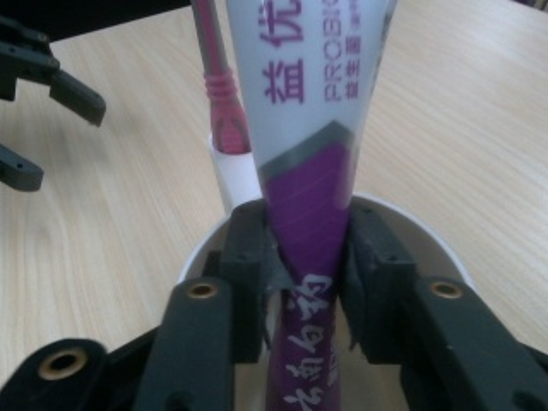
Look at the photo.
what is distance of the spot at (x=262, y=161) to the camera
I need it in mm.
About 70 mm.
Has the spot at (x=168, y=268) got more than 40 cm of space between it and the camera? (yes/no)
no
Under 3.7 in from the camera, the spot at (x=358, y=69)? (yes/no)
yes
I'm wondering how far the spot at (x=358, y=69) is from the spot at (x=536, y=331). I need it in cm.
They're about 18.6 cm apart.
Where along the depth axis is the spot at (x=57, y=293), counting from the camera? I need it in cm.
The depth is 20.7 cm.
